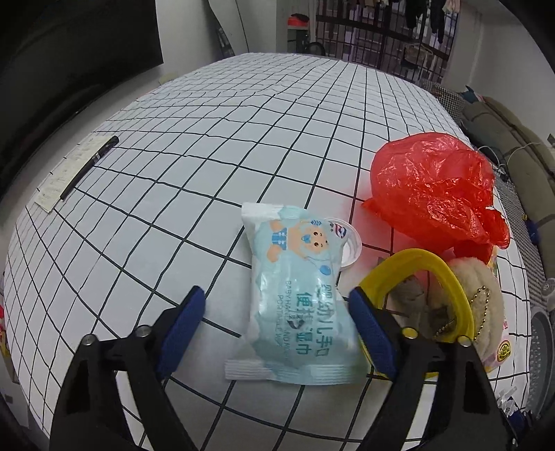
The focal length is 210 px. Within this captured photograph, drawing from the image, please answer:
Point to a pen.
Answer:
(89, 165)

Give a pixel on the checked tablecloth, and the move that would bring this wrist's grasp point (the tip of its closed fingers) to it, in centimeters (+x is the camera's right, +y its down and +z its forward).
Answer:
(208, 139), offset (-8.6, -15.1, 10.8)

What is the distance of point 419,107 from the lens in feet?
1.25

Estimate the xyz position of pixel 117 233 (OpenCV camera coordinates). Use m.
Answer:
(-0.150, 0.001, 0.157)

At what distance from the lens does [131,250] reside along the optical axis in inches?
5.84

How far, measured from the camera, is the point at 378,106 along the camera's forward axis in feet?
1.09

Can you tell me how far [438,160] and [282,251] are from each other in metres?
0.12

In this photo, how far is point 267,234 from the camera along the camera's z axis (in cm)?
12.2

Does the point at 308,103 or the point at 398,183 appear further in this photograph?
the point at 308,103

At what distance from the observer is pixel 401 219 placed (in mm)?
111

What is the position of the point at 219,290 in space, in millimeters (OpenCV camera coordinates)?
(-39, 39, 135)

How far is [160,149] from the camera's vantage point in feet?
0.76

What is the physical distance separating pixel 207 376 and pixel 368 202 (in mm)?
181

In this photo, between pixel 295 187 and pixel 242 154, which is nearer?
pixel 295 187

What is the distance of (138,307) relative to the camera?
123 mm

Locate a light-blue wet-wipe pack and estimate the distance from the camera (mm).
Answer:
(295, 305), 97 mm

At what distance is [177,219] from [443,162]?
0.21 meters

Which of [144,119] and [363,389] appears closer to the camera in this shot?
[363,389]

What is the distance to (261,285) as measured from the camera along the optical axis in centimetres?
10.5

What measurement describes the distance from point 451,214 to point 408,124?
12.60 inches
